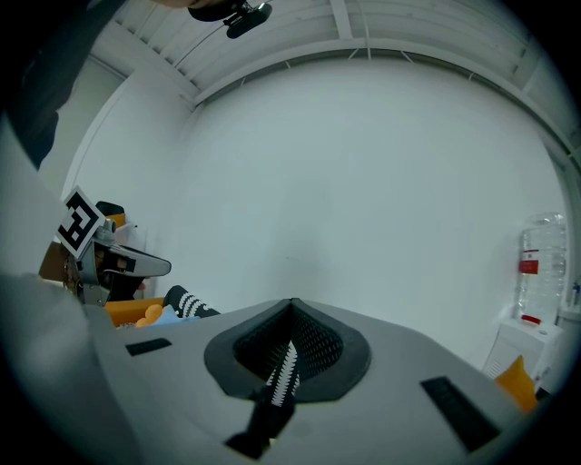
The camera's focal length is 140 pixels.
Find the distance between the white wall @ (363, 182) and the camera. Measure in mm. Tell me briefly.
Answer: Measured from the camera, the white wall @ (363, 182) is 494 millimeters away.
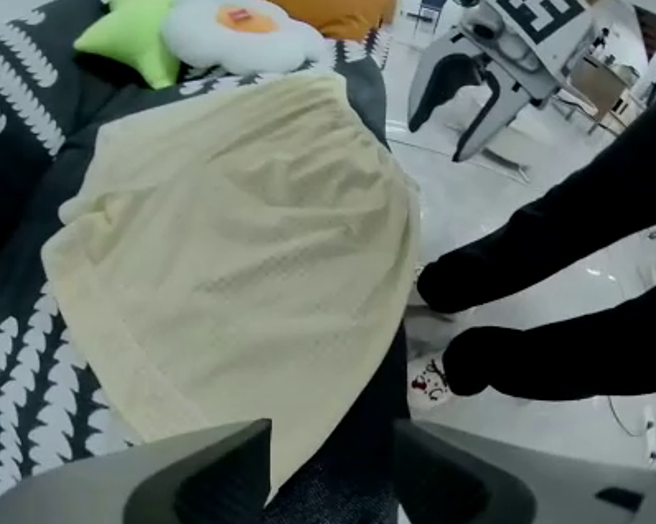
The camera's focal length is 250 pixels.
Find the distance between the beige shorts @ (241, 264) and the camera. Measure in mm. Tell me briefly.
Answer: Measured from the camera, the beige shorts @ (241, 264) is 192 millimeters away.
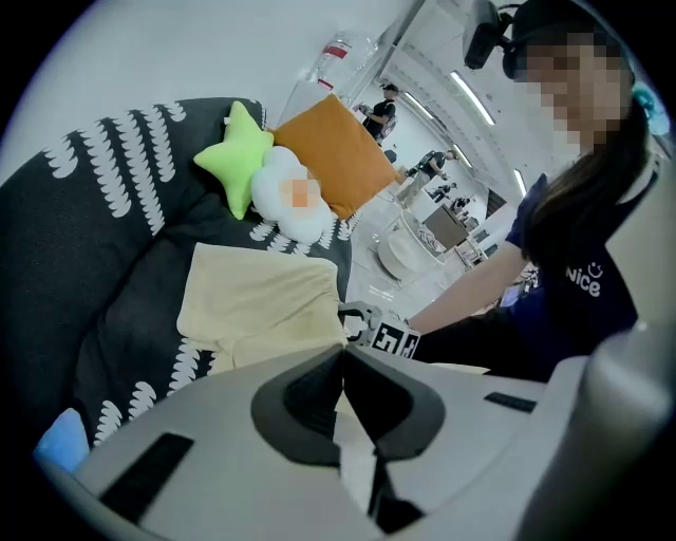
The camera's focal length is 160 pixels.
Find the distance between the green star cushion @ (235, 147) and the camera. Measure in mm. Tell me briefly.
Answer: Measured from the camera, the green star cushion @ (235, 147) is 327 millimeters away.
